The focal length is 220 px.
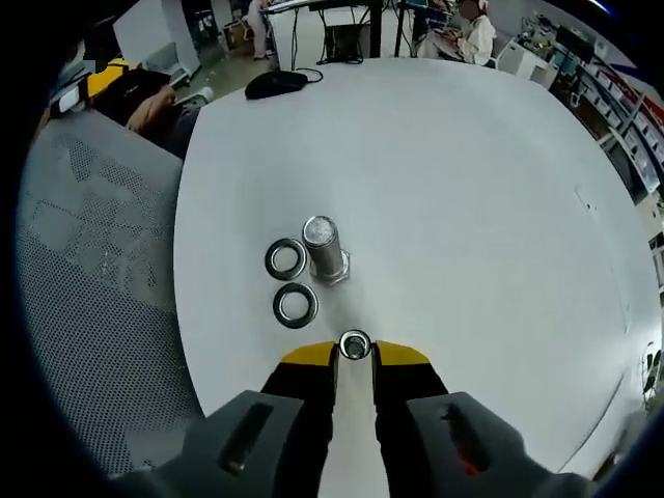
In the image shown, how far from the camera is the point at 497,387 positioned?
124mm

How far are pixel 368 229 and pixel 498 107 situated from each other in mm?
387

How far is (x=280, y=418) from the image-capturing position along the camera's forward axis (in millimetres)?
45

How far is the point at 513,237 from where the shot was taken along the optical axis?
0.177 metres

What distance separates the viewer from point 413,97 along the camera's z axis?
0.898 feet

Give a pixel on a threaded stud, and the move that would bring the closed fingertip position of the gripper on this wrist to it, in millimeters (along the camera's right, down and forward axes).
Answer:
[323, 247], offset (-24, -55, -19)

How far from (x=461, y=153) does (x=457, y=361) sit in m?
0.224

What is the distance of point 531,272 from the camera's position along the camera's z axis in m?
0.162

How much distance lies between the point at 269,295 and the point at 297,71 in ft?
1.418

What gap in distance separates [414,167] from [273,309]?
189 millimetres

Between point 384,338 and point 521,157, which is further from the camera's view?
point 521,157

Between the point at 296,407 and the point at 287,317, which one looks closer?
the point at 296,407

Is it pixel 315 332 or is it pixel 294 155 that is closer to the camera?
pixel 315 332

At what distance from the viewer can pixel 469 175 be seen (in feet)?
0.679

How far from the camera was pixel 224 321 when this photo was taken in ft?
0.507

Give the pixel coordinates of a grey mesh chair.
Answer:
[93,291]

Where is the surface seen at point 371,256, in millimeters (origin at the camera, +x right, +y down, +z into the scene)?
(18, 7, 174)

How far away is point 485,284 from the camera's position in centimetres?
16.1

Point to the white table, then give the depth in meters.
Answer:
(435, 176), 0.206 meters

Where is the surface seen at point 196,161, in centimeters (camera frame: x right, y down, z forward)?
(-21.3, -12.1, 23.6)
